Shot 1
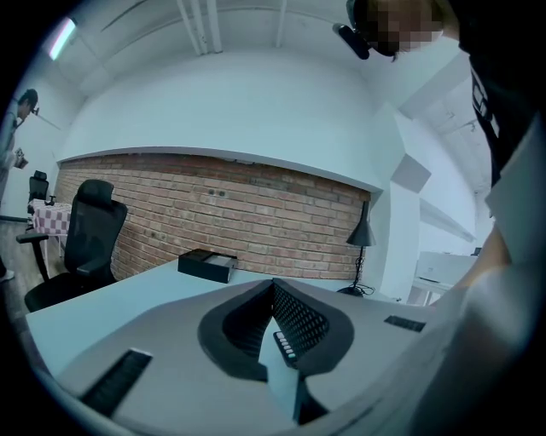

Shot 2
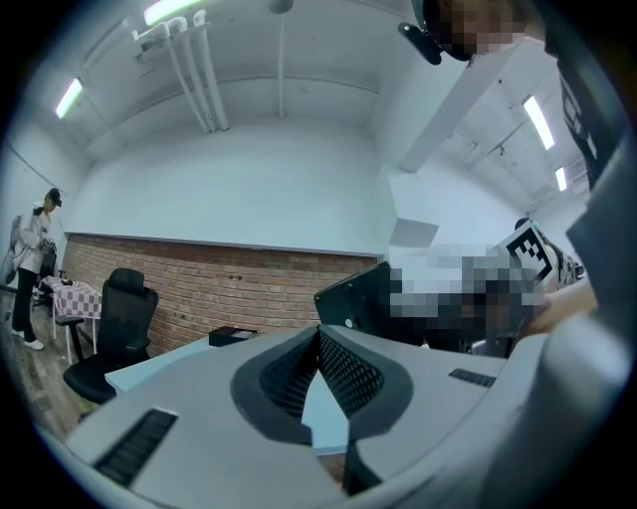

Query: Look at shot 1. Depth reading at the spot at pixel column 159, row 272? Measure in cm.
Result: 42.3
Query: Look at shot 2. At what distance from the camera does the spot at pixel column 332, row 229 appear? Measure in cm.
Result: 106.4
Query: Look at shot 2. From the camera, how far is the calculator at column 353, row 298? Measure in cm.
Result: 18.3
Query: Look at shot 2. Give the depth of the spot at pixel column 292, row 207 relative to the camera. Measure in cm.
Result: 106.8
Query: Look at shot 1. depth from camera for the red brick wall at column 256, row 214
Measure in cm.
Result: 76.0
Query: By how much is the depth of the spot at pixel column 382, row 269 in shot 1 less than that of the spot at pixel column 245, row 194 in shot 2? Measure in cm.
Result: 41.8
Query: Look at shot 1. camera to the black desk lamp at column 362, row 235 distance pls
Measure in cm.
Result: 51.4
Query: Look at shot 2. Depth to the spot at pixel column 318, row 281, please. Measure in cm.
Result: 107.6
